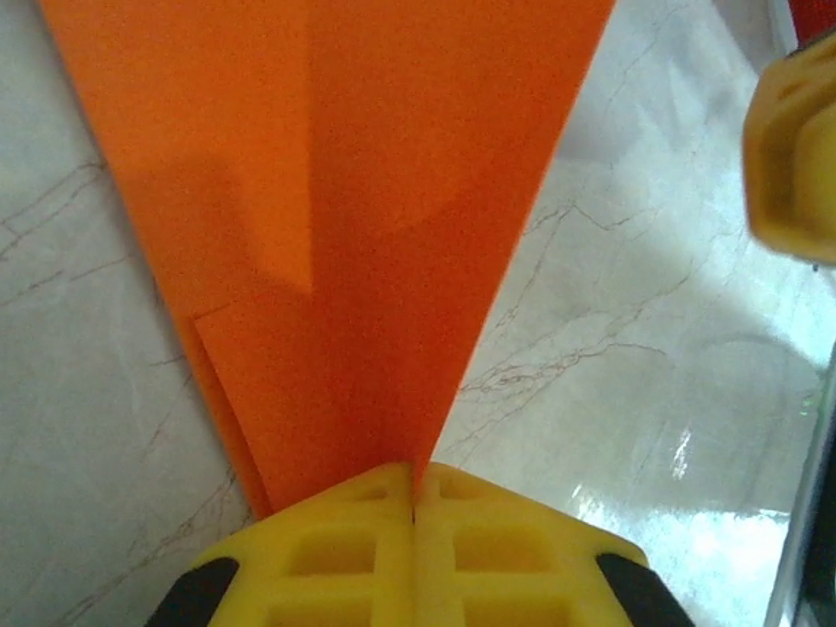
The sideways and vertical offset from the gripper's axis to the orange paper seen at (326, 108) is 1.3 centimeters left and 5.7 centimeters up.
